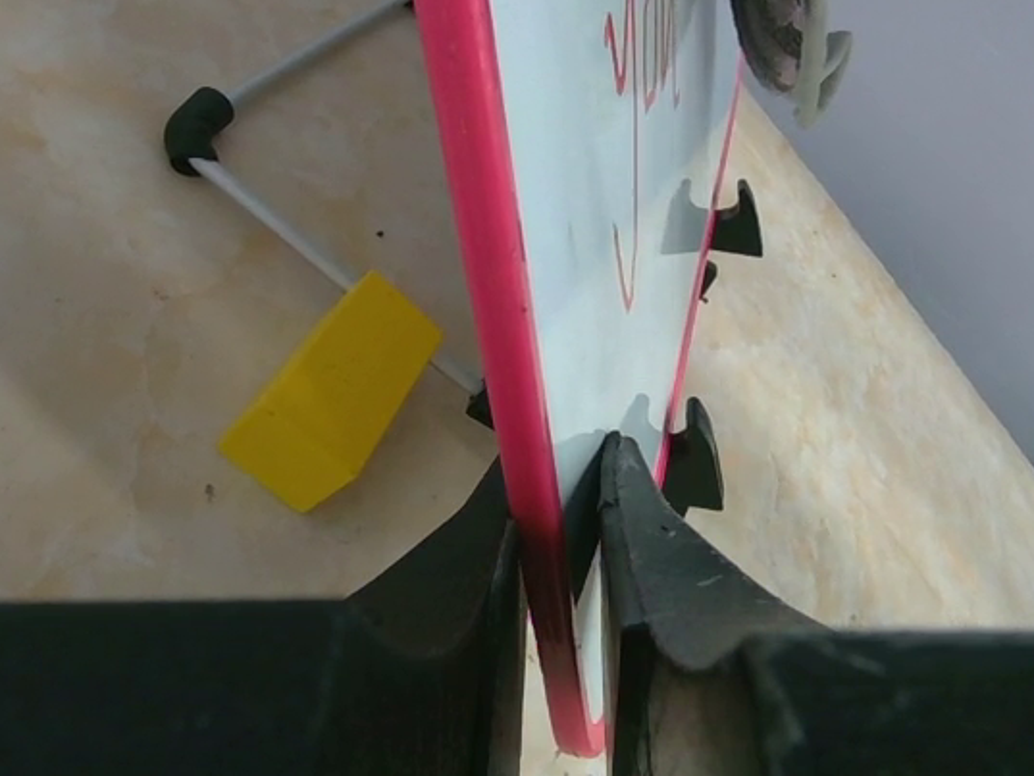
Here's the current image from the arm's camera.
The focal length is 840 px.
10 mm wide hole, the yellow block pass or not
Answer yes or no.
no

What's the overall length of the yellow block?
about 58 mm

